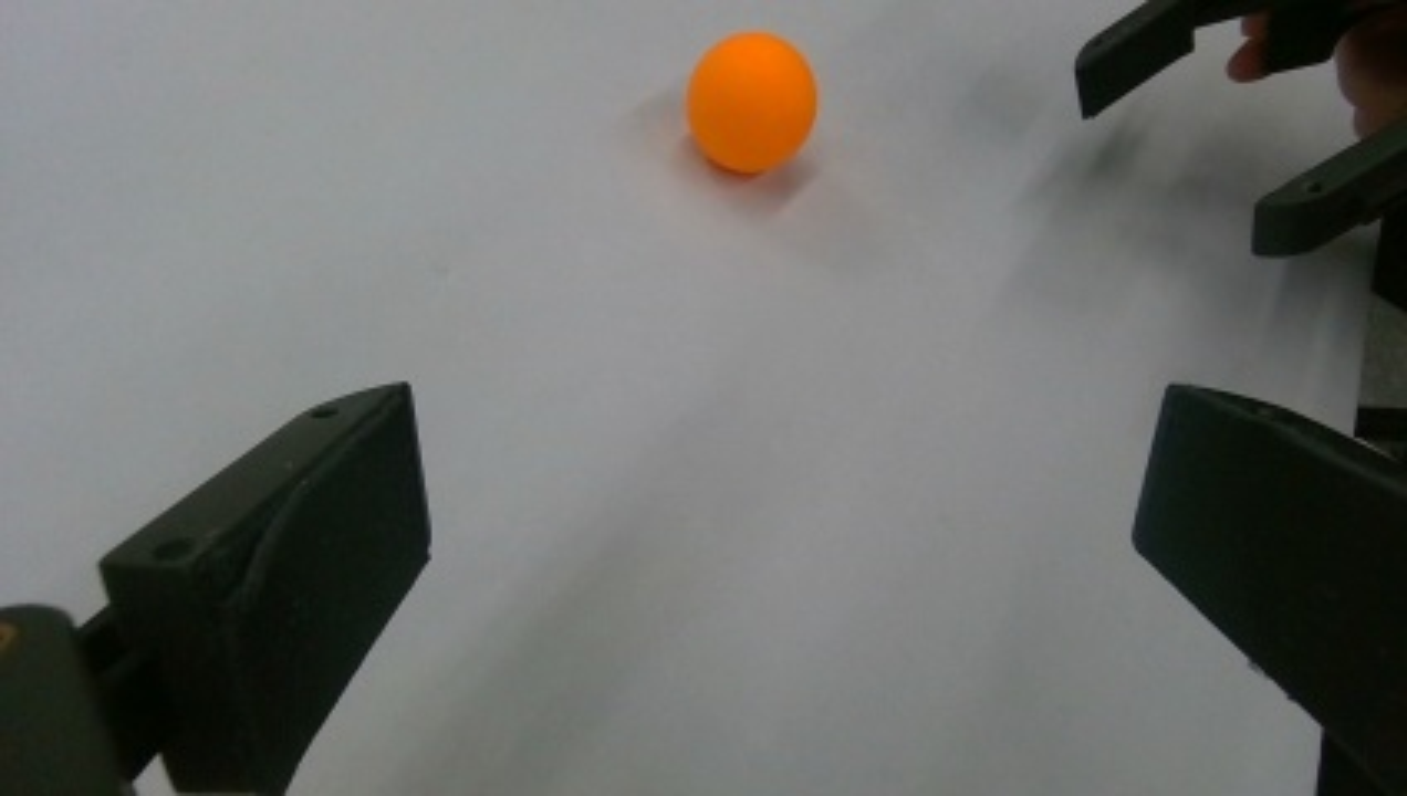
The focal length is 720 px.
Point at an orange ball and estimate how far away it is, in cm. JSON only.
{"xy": [748, 101], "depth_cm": 20.7}
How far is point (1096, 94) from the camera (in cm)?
23.8
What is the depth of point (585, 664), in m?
0.149
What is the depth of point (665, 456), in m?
0.178
